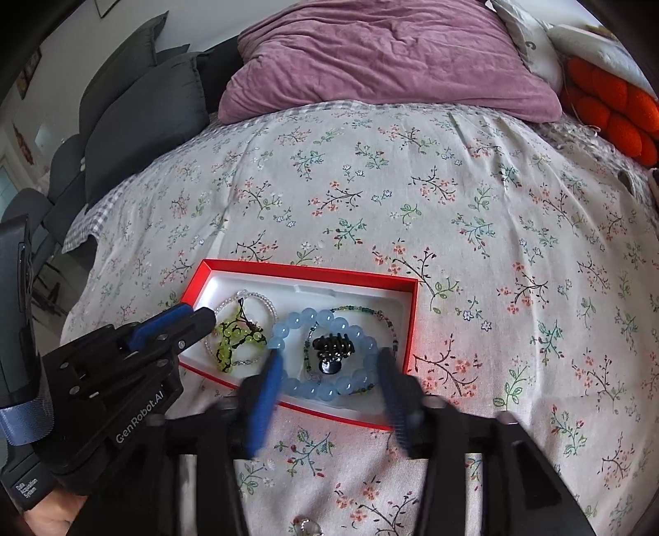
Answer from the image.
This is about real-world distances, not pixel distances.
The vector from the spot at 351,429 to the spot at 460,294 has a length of 14 centimetres.
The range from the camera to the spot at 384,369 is 10 centimetres.
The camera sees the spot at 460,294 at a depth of 19 centimetres.
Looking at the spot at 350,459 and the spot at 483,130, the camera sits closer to the spot at 350,459.
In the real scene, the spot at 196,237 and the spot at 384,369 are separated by 30 centimetres, point to point.
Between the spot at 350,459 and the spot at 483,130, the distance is 43 centimetres.
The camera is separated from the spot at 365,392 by 14 centimetres.
